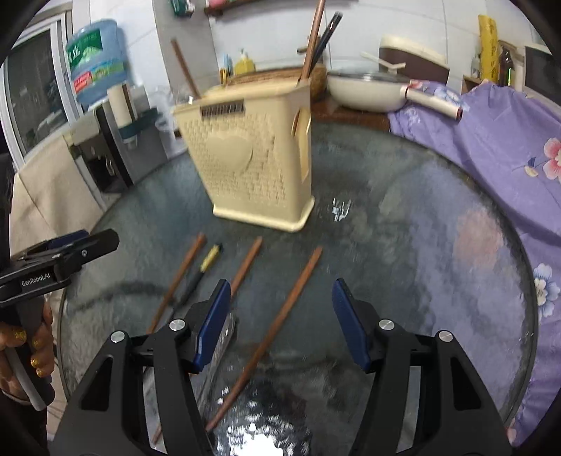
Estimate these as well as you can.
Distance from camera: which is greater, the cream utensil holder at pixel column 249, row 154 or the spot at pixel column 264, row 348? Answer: the cream utensil holder at pixel column 249, row 154
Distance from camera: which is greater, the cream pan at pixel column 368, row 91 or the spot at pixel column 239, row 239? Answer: the cream pan at pixel column 368, row 91
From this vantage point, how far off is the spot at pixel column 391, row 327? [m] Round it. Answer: 0.07 m
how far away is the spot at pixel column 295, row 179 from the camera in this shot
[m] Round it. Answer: 0.21 m
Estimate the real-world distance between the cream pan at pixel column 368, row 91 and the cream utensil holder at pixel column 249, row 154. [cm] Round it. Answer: 52 cm
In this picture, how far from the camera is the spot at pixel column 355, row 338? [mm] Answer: 75 mm
